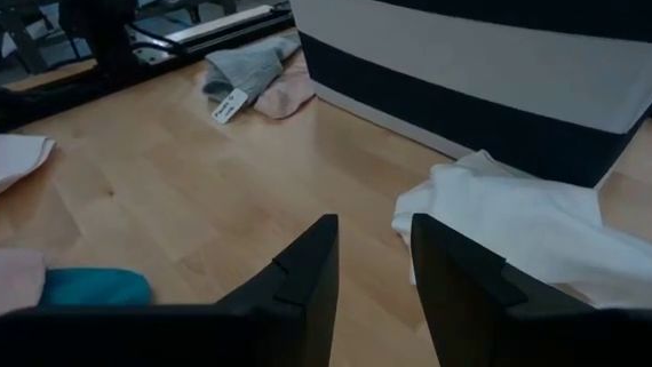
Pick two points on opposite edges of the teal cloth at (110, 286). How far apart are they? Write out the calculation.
Physical size ≈ 8.0 cm
Opposite edges: (44, 286), (149, 286)
Size in pixels = 149 - 44 = 105 px
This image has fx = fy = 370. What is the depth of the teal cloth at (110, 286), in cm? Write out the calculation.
Distance = focal length * physical size / size in pixels = 370 * 8.0 / 105 = 28.2 cm
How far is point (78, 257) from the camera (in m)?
0.321
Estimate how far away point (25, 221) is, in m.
0.360
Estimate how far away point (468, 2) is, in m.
0.261
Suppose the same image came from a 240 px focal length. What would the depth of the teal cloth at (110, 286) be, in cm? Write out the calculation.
Distance = focal length * physical size / size in pixels = 240 * 8.0 / 105 = 18.3 cm
